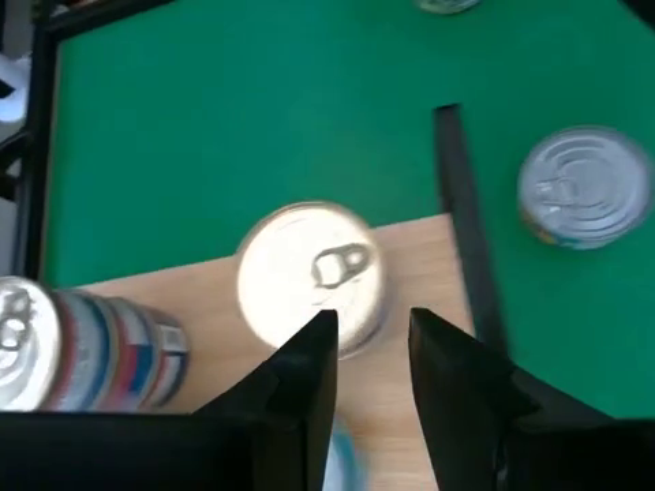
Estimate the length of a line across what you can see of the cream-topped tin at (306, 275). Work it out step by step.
Actual size ~ 8.2 cm
Opposite edges: (239, 266), (386, 287)
Size in the image = sqrt((386 - 239)**2 + (287 - 266)**2) = 148 px
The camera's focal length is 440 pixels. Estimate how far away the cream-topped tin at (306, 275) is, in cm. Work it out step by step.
Depth = focal length * actual size / size in the image = 440 * 8.2 / 148 = 24.4 cm
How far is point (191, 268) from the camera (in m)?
0.351
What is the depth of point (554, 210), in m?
0.307
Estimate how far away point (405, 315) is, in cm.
30.1
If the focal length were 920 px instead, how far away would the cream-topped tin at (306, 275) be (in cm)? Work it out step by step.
Depth = focal length * actual size / size in the image = 920 * 8.2 / 148 = 51.0 cm
